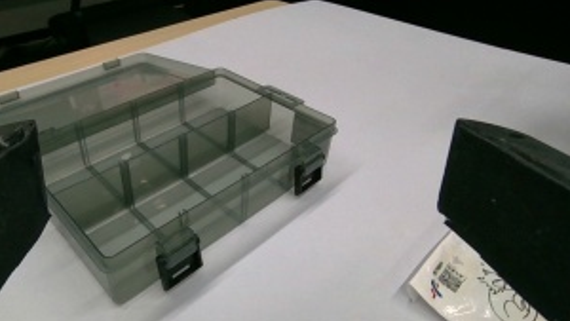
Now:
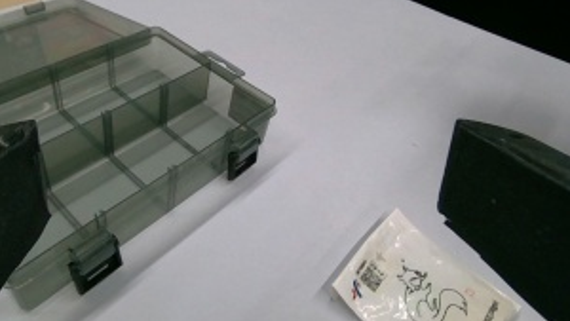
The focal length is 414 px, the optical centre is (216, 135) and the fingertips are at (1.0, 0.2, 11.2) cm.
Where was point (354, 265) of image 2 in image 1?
[430, 265]
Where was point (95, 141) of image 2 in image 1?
[171, 166]
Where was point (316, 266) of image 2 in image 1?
[392, 270]
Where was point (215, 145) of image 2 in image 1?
[281, 158]
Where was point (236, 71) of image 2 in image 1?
[296, 100]
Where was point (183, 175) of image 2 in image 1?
[254, 185]
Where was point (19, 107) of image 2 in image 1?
[105, 139]
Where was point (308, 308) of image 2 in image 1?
[388, 308]
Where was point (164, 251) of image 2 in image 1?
[240, 257]
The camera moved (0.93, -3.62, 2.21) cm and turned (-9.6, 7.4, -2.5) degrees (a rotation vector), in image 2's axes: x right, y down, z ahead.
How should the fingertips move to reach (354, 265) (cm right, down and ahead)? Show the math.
Match in image 1: (430, 265)
Lens distortion: small
With the camera's turn undone = (430, 265) rotated by (9.6, -7.4, 2.5) degrees = (356, 194)
Parallax in y = 194 - 265 = -71 px
Pixels from centre = 194 - 135 = 59 px
Depth = (focal length · move down - pixels from centre · move ahead) / parallax = (414 · (-3.62) - 59 · 2.21) / (-71) = (-1498.68 - 130.39) / (-71) = -1629.07 / (-71) = 22.9 cm
Right of the camera = (x - centre x) · depth / focal length = (354 - 216) · 22.9 / 414 = 7.6 cm
Down from the camera = (y - centre y) · depth / focal length = (265 - 135) · 22.9 / 414 = 7.2 cm
Offset = (right, down, depth) - fingertips = (7.6, 7.2, 22.9) - (1.0, 0.2, 11.2) = (6.6, 7.0, 11.7) cm
Would closing now pinch that exact spot? no
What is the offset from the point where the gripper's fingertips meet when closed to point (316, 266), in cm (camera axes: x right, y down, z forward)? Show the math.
Match in image 1: (392, 270)
Lens distortion: small
With the camera's turn undone = (392, 270) rotated by (9.6, -7.4, 2.5) degrees = (322, 198)
Parallax in y = 198 - 266 = -68 px
Pixels from centre = 198 - 135 = 63 px
Depth = (focal length · move down - pixels from centre · move ahead) / parallax = (414 · (-3.62) - 63 · 2.21) / (-68) = (-1498.68 - 139.23) / (-68) = -1637.91 / (-68) = 24.1 cm
Right of the camera = (x - centre x) · depth / focal length = (316 - 216) · 24.1 / 414 = 5.8 cm
Down from the camera = (y - centre y) · depth / focal length = (266 - 135) · 24.1 / 414 = 7.6 cm
Offset = (right, down, depth) - fingertips = (5.8, 7.6, 24.1) - (1.0, 0.2, 11.2) = (4.8, 7.4, 12.9) cm
Would closing now pinch that exact spot? no
